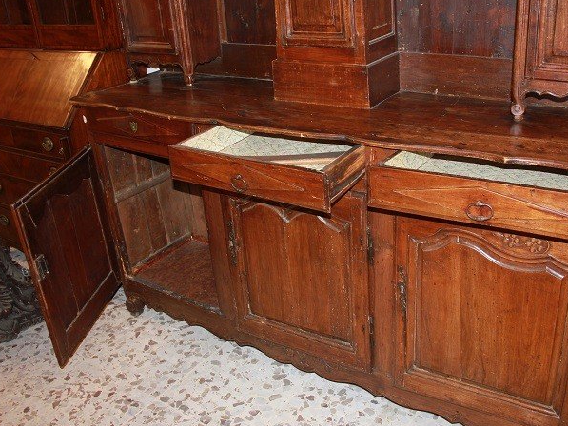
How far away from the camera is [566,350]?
1.68 meters

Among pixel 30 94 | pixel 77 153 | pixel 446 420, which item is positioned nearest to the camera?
pixel 446 420

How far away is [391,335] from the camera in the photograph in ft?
6.58

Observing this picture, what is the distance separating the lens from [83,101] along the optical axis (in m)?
2.49

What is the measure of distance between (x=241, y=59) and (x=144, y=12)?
18.3 inches

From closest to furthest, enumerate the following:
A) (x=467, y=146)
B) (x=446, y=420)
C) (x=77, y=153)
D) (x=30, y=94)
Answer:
(x=467, y=146), (x=446, y=420), (x=77, y=153), (x=30, y=94)

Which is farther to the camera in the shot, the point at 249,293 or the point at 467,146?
the point at 249,293

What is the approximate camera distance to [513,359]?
5.87 feet

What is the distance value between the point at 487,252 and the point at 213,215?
3.39ft

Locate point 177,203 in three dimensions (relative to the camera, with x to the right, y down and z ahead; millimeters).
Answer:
(-556, -53, 3147)

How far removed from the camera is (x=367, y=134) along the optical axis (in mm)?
1760

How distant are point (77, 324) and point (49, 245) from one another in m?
0.36

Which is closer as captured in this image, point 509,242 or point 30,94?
point 509,242

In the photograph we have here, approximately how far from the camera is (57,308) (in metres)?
2.34

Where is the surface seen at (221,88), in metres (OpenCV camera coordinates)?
(-0.26, -0.52, 2.51)

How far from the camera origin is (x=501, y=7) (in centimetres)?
195

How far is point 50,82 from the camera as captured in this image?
2.94m

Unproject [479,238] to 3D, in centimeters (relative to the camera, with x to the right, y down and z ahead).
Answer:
(56, 7, 168)

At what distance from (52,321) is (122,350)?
472 millimetres

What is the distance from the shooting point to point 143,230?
292 cm

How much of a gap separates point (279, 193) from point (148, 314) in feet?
4.89

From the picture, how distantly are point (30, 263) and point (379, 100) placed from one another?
1.39 m

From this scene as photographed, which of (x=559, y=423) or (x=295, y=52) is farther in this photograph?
(x=295, y=52)
